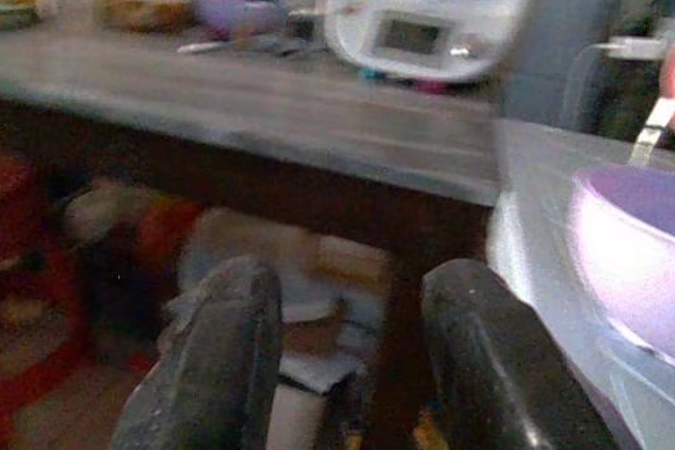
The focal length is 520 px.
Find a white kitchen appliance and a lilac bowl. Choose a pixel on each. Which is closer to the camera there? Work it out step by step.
White kitchen appliance: at (450, 34), depth ≈ 75.7 cm
Lilac bowl: at (225, 14), depth ≈ 91.0 cm
Depths: 75.7 < 91.0
Closer: white kitchen appliance
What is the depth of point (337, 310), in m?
0.980
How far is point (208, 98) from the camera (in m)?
0.539
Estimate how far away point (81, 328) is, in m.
1.036
